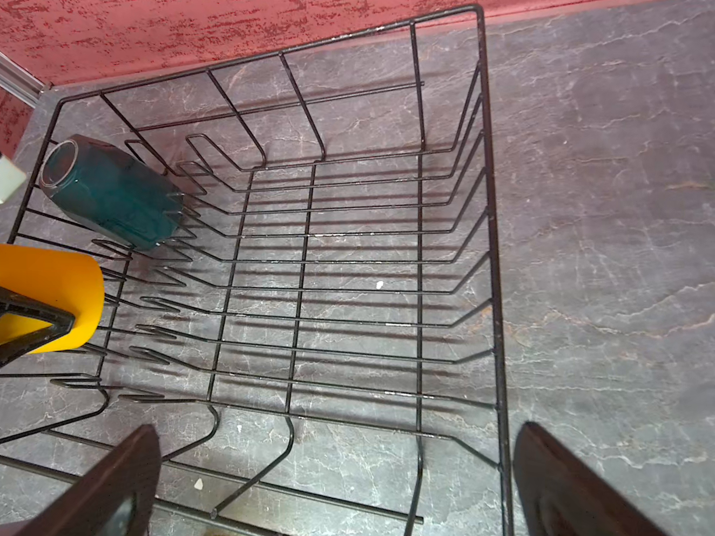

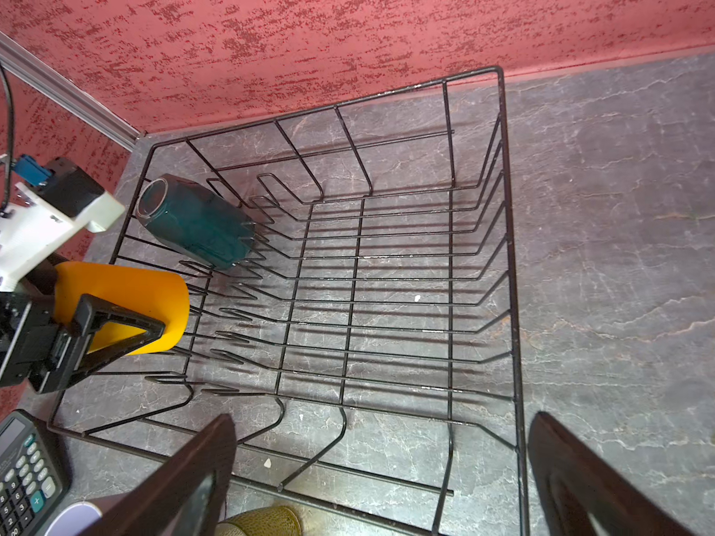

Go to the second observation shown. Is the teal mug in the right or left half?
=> Left.
